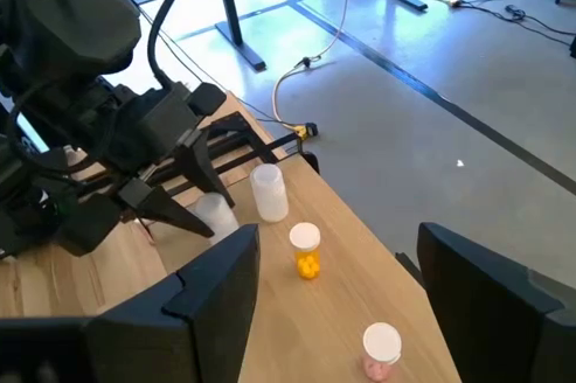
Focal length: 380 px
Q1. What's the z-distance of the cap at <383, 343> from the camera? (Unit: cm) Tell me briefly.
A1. The depth of the cap at <383, 343> is 25.9 centimetres.

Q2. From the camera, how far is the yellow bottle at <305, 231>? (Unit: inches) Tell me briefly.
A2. The estimated depth of the yellow bottle at <305, 231> from the camera is 12.8 inches.

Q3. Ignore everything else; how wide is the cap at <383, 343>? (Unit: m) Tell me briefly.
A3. Side to side, the width of the cap at <383, 343> is about 0.026 metres.

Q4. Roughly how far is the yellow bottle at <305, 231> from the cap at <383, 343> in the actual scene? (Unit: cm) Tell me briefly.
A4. distance from the yellow bottle at <305, 231> to the cap at <383, 343> is roughly 10.9 centimetres

